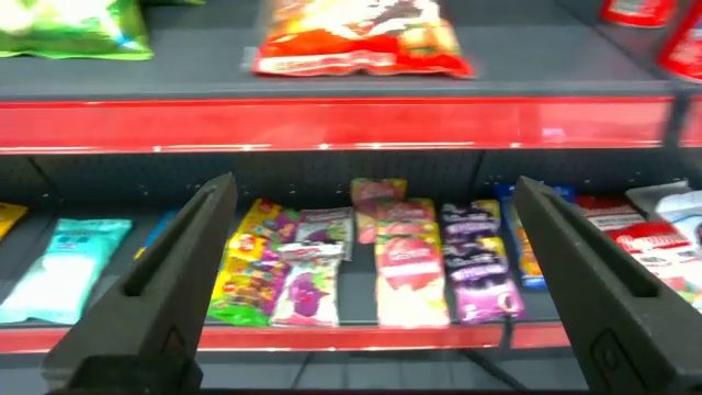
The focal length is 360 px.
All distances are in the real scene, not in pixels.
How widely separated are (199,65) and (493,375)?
36.87 inches

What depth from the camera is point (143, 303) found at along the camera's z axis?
7.7 centimetres

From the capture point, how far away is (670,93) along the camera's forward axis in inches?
11.13

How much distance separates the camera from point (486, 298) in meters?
0.598

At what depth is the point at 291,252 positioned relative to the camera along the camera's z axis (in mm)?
642

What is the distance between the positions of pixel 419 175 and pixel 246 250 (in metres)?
0.366

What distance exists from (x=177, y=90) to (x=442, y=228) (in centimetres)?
54.5

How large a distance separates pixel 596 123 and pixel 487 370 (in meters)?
0.799

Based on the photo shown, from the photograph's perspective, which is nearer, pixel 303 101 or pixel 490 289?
pixel 303 101

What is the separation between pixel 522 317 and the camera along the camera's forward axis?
0.589 meters

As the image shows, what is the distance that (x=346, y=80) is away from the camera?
29.3cm

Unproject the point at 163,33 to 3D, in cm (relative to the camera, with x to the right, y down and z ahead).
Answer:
(-19.2, -17.9, 37.4)

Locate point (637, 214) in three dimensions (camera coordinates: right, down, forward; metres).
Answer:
(0.564, 0.016, 0.707)

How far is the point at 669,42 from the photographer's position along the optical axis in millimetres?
308

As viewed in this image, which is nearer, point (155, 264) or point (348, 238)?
point (155, 264)

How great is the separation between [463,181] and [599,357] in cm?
69.2

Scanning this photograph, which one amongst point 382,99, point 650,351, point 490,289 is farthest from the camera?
point 490,289

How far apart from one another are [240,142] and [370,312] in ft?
1.325

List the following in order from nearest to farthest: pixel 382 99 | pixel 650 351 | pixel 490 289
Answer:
pixel 650 351, pixel 382 99, pixel 490 289

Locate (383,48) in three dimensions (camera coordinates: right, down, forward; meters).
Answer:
(0.027, -0.127, 0.292)

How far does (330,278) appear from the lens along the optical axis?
60.7 cm

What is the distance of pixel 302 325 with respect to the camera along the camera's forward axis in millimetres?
573

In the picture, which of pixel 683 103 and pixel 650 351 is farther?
pixel 683 103
